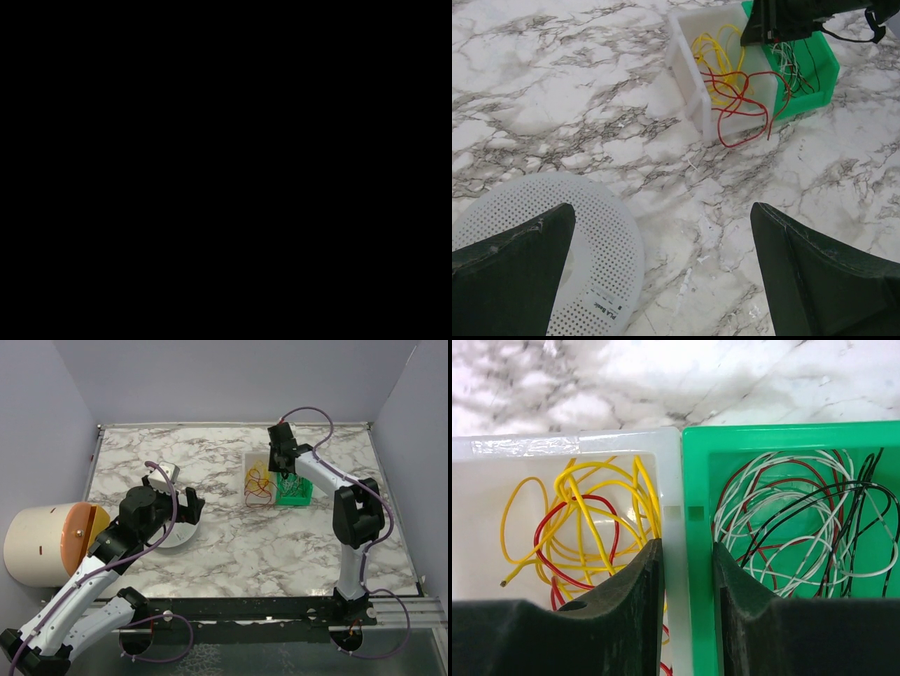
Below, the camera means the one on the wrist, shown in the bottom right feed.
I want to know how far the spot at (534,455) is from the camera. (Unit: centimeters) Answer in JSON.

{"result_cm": 12.8}

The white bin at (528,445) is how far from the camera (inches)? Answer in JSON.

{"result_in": 5.0}

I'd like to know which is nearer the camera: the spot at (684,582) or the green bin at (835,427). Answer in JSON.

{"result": "green bin at (835,427)"}

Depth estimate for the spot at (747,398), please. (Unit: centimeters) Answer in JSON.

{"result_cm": 20.8}

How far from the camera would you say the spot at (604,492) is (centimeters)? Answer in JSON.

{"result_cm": 21.9}

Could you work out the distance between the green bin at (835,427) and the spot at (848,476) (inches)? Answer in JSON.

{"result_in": 3.6}

